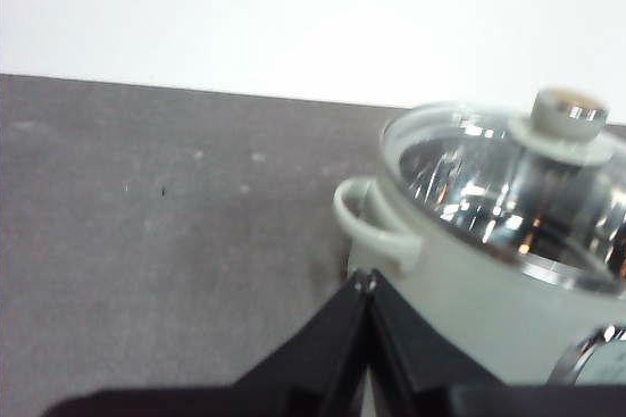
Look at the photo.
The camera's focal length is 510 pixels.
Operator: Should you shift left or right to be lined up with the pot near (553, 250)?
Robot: Right.
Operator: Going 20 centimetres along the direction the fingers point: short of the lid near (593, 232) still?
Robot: Yep.
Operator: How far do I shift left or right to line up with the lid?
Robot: Right: 19.1 centimetres.
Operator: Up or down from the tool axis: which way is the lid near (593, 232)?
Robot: Down.
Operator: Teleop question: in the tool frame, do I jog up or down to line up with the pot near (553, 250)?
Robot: Down.
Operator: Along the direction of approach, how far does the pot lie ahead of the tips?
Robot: About 28.6 centimetres.
